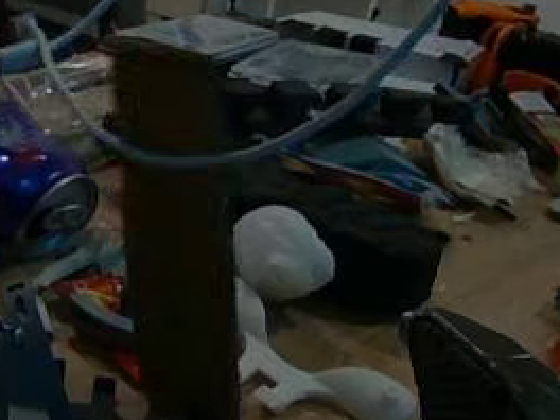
Q1. What distance is pixel (537, 111) from the camera at in millimetres? Tell me briefly.
A1. 753 millimeters.

Q2. Please identify which of pixel (452, 245) and pixel (1, 334) is nearest the camera. Tell me briefly.
A2. Pixel (1, 334) is the nearer one.

Q3. Who's farther from the camera here, pixel (119, 81) or pixel (342, 238)? Tell me briefly.
A3. I think pixel (342, 238).

Q4. Work out how far pixel (88, 219) is from the camera's viewpoint. I need it in millimetres. Tell me briefly.
A4. Around 450 millimeters.

Q5. Pixel (266, 191): less than 210 millimeters from camera?
A5. No

Q6. what is distance between pixel (88, 219) and pixel (342, 238)
I need it in millimetres. Tell me briefly.
A6. Roughly 133 millimeters in a straight line.

